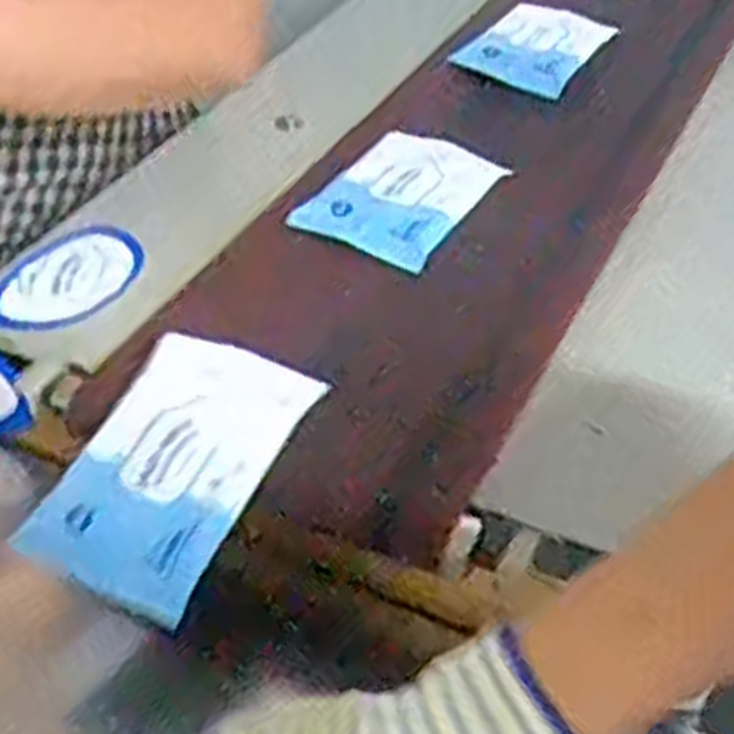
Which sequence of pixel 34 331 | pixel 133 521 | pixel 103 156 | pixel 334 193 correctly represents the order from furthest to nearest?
pixel 103 156
pixel 334 193
pixel 34 331
pixel 133 521

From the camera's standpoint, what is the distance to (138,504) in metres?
0.53

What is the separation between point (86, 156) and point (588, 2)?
0.65 metres

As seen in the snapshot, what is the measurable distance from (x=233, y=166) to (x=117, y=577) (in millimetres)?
420

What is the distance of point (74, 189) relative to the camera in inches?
36.89

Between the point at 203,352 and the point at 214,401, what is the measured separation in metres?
0.03

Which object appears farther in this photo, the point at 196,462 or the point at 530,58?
the point at 530,58

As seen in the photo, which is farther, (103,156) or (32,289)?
(103,156)

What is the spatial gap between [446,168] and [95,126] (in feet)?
1.01

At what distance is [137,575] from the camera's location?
20.14 inches

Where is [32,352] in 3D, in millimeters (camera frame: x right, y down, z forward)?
(-179, -8, 634)

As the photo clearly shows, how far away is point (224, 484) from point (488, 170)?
35.5 centimetres

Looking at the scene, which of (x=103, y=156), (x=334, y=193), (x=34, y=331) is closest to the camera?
(x=34, y=331)

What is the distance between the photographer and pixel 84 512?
52.8 centimetres

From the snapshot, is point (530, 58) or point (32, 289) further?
point (530, 58)

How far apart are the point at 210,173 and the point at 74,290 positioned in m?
0.22

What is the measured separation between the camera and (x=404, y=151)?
796 millimetres

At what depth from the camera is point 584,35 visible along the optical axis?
3.304 feet

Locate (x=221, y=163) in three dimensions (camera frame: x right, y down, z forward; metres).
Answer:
(-0.106, -0.149, 0.859)

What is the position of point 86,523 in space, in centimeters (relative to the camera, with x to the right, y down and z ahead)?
(-12.5, 7.0, 52.5)

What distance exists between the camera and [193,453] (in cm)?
53.9

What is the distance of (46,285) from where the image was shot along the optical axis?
0.67 meters

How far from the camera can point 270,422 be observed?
550mm
